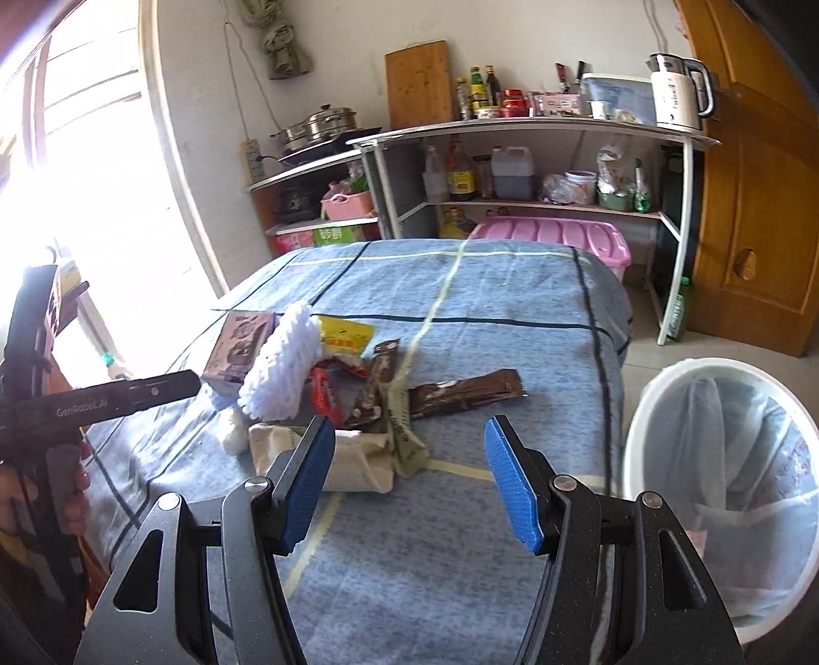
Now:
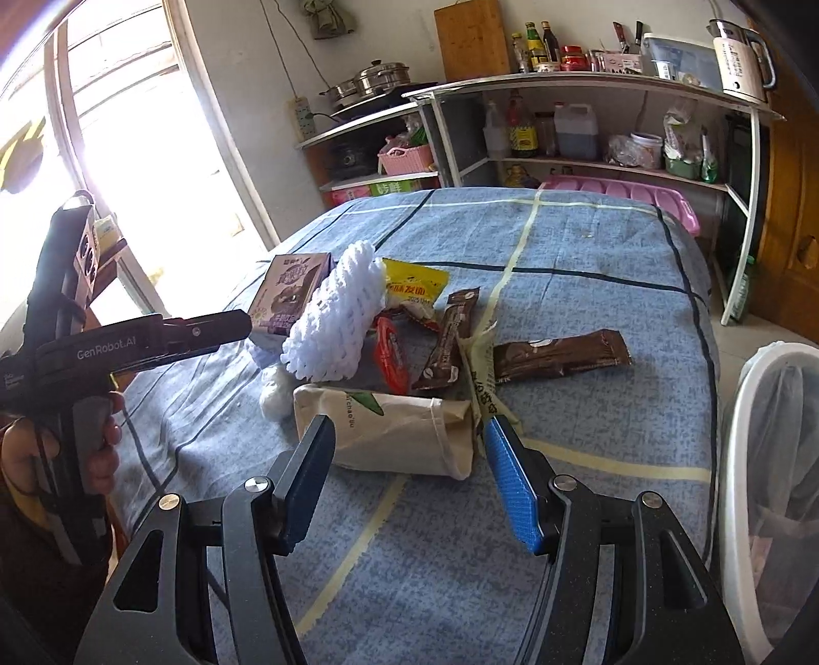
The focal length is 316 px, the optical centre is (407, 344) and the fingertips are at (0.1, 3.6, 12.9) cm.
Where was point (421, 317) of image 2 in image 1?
[351, 366]
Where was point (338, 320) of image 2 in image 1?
[282, 371]
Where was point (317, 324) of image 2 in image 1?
[265, 375]
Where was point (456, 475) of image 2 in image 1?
[379, 491]
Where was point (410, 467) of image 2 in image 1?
[342, 485]
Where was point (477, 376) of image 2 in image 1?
[393, 413]
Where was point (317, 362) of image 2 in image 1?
[267, 405]
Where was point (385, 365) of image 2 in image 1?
[320, 407]
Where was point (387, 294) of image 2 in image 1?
[322, 347]
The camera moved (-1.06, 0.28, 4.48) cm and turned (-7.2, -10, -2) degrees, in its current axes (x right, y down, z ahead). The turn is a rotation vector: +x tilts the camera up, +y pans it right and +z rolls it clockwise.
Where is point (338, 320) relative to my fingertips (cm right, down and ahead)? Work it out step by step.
In image 1: (282, 371)
Lens distortion: small
Without the rotation = (282, 371) rotated by (7.2, 10, 2) degrees = (342, 328)
Shift in y = 328 - 320 = 8 px, too small to triangulate
Depth by eye ≈ 16.3 cm
Right of the camera = (x - centre x) · depth / focal length = (338 - 407) · 16.3 / 316 = -3.6 cm
Down from the camera = (y - centre y) · depth / focal length = (320 - 344) · 16.3 / 316 = -1.2 cm
From the fingertips = (right, down, depth) - fingertips = (-3.6, -1.2, 16.3) - (0.1, 3.6, 12.9) = (-3.7, -4.8, 3.4) cm
Between the fingers? no
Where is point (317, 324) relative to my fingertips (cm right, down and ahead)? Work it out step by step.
In image 1: (265, 375)
Lens distortion: too large to triangulate
Depth by eye ≈ 15.4 cm
Right of the camera = (x - centre x) · depth / focal length = (317 - 407) · 15.4 / 316 = -4.4 cm
Down from the camera = (y - centre y) · depth / focal length = (324 - 344) · 15.4 / 316 = -1.0 cm
From the fingertips = (right, down, depth) - fingertips = (-4.4, -1.0, 15.4) - (0.1, 3.6, 12.9) = (-4.5, -4.6, 2.5) cm
Between the fingers? no
